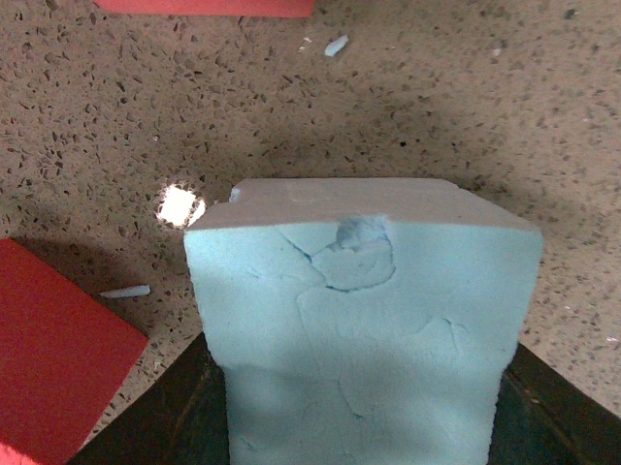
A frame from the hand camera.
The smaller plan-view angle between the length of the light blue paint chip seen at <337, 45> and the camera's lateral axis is 43°.
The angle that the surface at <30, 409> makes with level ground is 82°.
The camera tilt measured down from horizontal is 75°.
